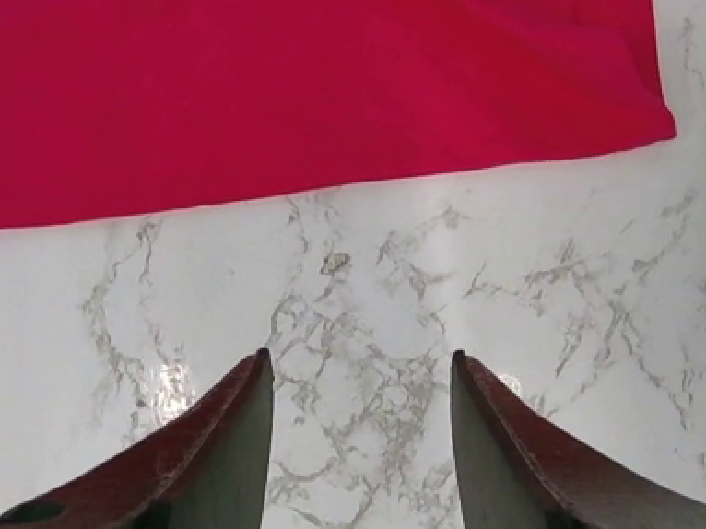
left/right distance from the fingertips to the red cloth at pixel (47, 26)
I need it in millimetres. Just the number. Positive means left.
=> 135
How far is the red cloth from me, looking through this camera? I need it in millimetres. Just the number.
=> 306
